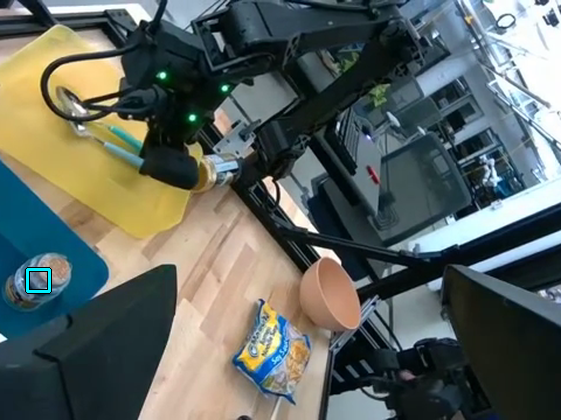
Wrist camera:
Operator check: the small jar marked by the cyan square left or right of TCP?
left
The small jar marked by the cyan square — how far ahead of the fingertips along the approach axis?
about 19.3 cm
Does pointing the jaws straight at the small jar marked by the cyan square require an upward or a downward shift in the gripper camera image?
down
